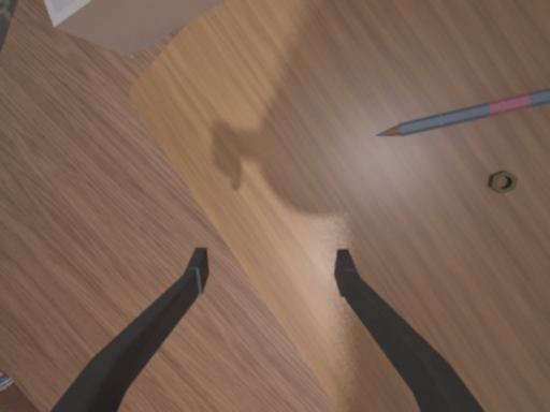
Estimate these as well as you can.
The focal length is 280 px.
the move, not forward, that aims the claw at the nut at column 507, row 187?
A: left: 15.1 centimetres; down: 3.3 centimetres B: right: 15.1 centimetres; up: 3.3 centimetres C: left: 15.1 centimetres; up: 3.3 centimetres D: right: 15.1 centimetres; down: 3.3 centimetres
B
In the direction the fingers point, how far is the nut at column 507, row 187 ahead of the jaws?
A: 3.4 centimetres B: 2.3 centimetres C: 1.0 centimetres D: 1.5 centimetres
A
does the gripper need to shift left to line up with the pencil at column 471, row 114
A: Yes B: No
B
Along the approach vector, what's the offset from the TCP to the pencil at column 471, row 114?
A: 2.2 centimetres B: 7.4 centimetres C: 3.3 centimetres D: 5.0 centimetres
D
